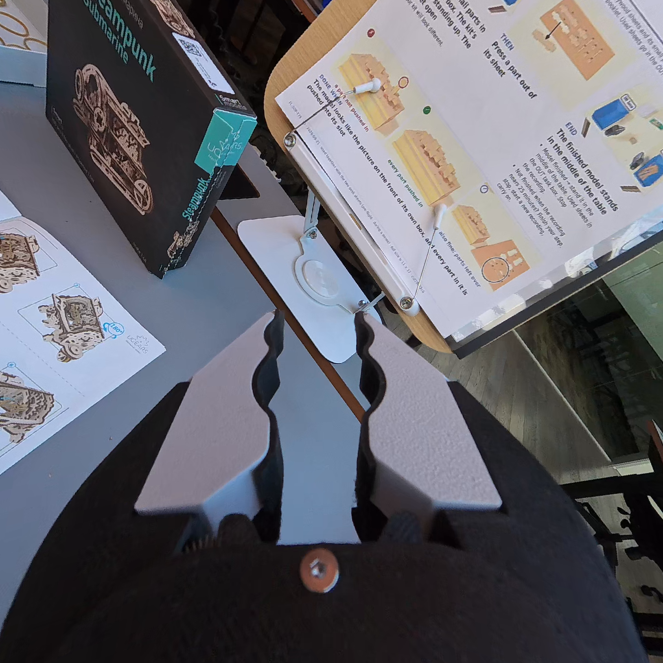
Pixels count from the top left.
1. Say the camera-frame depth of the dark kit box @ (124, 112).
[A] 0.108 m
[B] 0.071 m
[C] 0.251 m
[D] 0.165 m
C
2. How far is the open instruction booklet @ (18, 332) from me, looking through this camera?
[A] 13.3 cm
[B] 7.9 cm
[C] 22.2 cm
C
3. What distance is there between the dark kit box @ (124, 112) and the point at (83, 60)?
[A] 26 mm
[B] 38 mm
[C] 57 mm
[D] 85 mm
C
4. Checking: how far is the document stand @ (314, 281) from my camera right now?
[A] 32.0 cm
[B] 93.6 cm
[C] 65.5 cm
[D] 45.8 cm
D
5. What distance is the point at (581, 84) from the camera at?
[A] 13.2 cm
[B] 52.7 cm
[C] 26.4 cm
C
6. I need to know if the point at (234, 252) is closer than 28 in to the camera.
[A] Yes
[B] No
A
